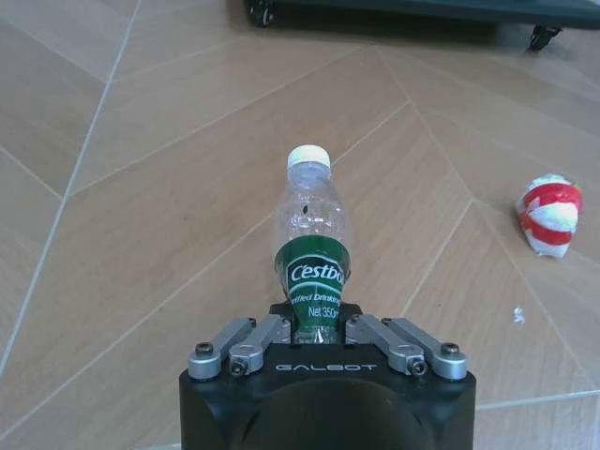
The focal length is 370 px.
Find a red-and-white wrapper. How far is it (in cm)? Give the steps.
Pixel: (550, 206)
Endpoints: (533, 247), (562, 177)
Size in the image = √((562 - 533)² + (247 - 177)²) = 76 px
Actual size ≈ 7.2 cm
Depth = focal length · actual size / size in the image = 370 · 7.2 / 76 = 35.1 cm
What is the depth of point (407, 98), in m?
0.519
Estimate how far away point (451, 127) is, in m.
0.485
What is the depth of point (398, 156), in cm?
42.4
